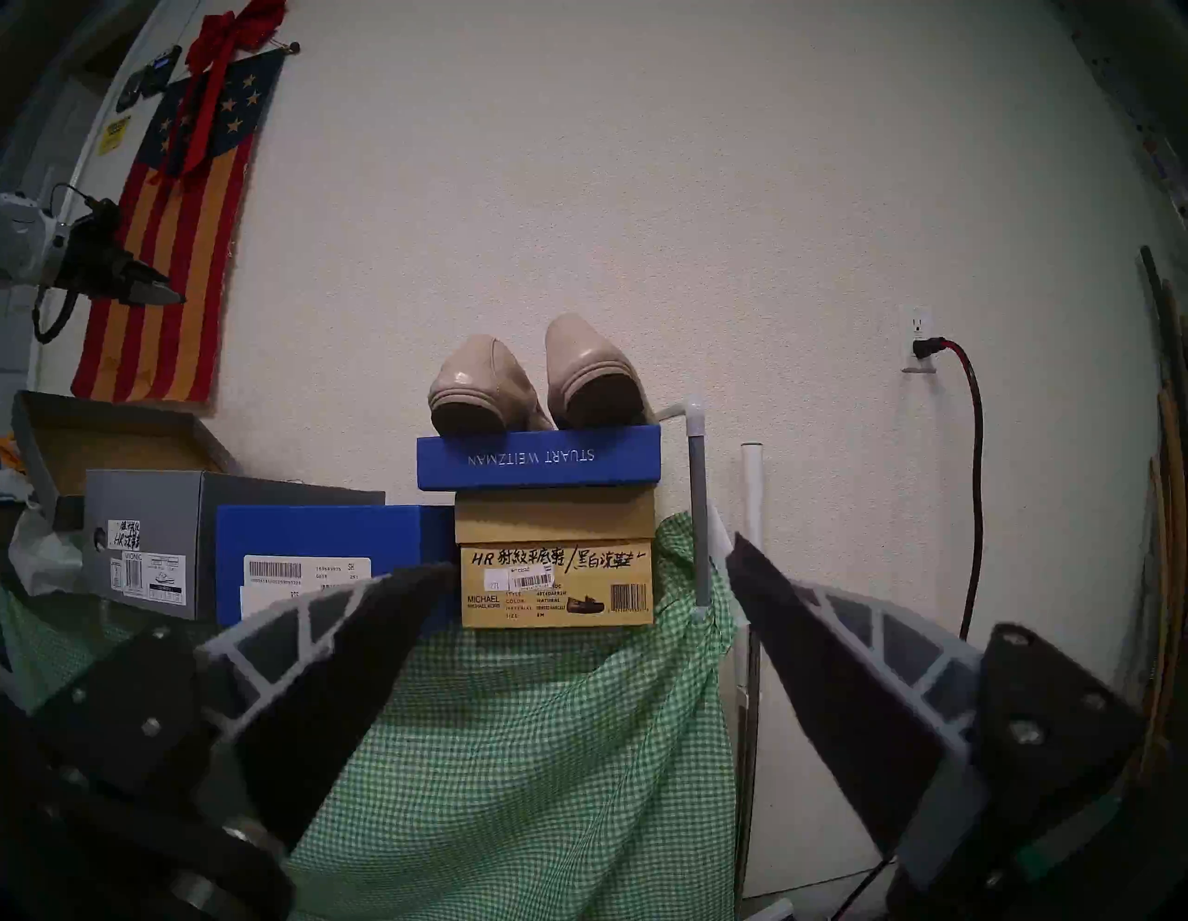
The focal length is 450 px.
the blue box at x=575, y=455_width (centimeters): 3.6
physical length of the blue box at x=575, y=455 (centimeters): 16.5
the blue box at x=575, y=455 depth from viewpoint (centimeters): 29.3
